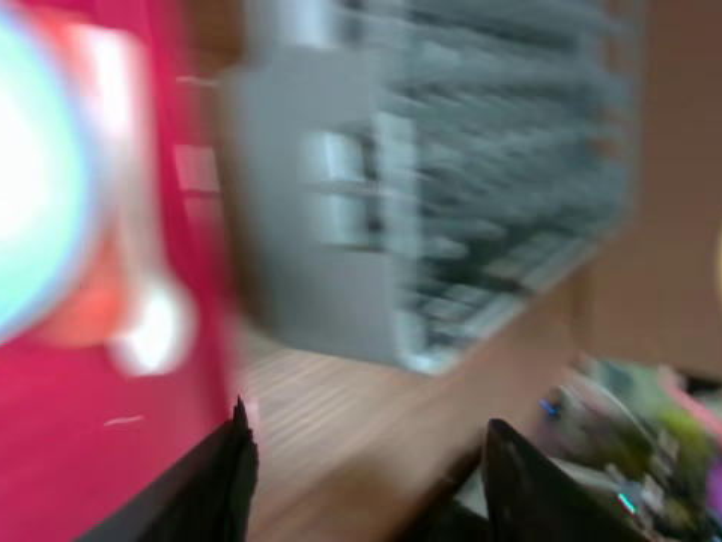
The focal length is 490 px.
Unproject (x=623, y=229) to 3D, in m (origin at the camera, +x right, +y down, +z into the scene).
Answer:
(0.429, -0.068, 0.787)

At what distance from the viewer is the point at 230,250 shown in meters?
0.280

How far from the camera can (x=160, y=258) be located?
0.783ft

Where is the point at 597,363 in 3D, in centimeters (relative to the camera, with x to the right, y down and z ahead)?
(43.3, 16.9, 88.0)

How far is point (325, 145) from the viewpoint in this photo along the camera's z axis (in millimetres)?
239

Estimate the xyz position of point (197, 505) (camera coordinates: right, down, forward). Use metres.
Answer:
(-0.023, 0.033, 0.068)

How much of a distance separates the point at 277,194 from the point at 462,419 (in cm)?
35.8

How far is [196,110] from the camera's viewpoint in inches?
10.01

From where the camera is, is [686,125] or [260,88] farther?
[686,125]

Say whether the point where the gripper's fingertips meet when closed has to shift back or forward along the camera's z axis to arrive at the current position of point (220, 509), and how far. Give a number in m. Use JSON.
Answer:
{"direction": "back", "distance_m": 0.017}

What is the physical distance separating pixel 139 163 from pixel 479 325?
0.697ft

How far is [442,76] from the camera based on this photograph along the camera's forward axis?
39.9 cm

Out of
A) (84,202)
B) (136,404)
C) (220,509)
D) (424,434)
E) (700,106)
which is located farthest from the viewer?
(700,106)

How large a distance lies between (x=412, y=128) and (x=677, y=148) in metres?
0.538

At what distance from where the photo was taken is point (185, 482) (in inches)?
2.66

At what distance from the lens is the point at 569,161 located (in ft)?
1.904

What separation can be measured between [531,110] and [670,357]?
20.61 inches

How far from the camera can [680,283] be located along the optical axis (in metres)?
0.746

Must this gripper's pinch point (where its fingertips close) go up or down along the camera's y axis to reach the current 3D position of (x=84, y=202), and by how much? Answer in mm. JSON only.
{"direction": "up", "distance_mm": 61}

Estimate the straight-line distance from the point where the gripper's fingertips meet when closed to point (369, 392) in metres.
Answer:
0.302

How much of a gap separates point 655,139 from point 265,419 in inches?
27.80

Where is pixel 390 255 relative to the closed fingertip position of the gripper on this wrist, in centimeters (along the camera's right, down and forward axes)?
(1.3, -4.2, 13.8)

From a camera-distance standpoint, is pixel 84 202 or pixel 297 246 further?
pixel 297 246

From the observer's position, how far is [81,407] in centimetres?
22.1

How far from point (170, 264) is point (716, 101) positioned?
29.20 inches

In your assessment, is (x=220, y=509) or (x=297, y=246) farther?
(x=297, y=246)

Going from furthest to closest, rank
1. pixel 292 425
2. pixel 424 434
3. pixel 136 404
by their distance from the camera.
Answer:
1. pixel 424 434
2. pixel 292 425
3. pixel 136 404
